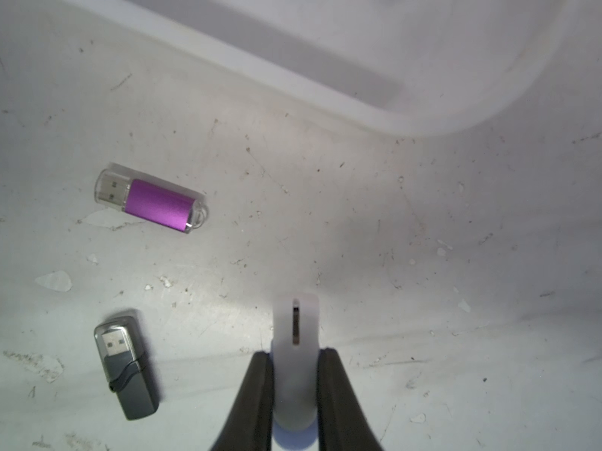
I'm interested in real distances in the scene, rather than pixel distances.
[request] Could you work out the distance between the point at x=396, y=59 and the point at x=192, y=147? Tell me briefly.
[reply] Straight-line distance, the point at x=396, y=59 to the point at x=192, y=147: 11.6cm.
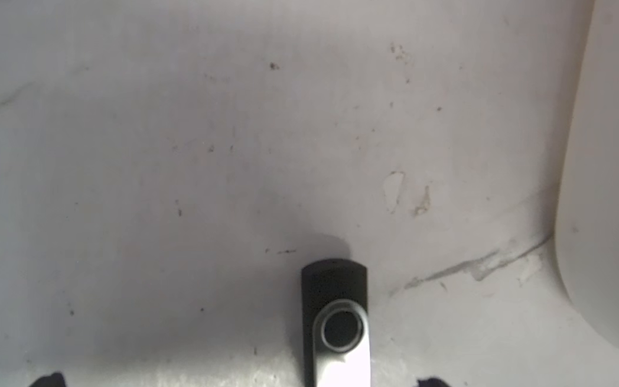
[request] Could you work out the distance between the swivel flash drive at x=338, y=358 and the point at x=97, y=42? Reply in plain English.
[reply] Straight-line distance, the swivel flash drive at x=338, y=358 to the point at x=97, y=42: 10.5cm.
